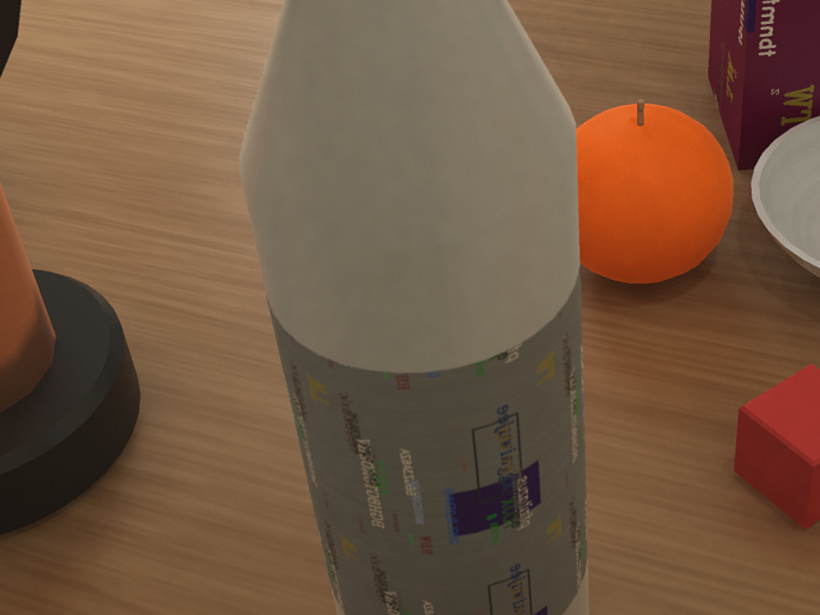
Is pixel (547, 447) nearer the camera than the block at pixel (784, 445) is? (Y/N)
Y
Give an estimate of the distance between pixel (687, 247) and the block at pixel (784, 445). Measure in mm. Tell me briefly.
Roughly 101 mm in a straight line.
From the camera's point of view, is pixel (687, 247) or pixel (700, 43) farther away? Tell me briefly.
Looks like pixel (700, 43).
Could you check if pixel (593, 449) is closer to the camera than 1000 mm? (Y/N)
Y
